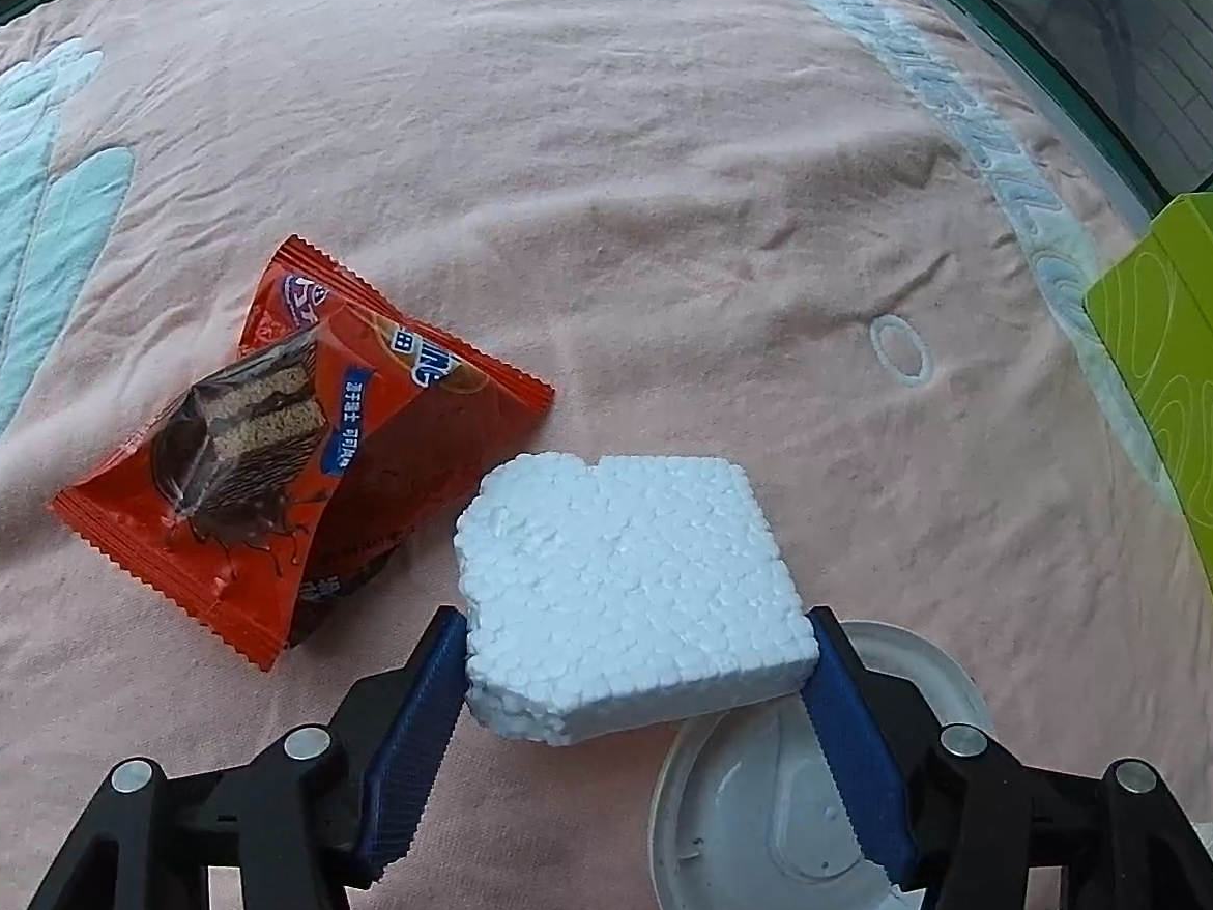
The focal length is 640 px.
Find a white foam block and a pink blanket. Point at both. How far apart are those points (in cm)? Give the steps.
White foam block: at (628, 592), depth: about 11.3 cm
Pink blanket: at (685, 157), depth: about 21.4 cm
Offset in the image plane: about 13.5 cm
Depth offset = 21.4 - 11.3 = 10.1 cm
Total distance = sqrt(offset in the image plane^2 + depth offset^2) = sqrt(13.5^2 + 10.1^2) = 16.9 cm
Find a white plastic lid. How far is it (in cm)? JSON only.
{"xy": [766, 886], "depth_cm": 12.6}
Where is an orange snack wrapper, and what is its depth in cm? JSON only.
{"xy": [282, 479], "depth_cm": 11.4}
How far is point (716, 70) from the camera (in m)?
0.24
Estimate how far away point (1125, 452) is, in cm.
22.0
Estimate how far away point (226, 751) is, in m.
0.11
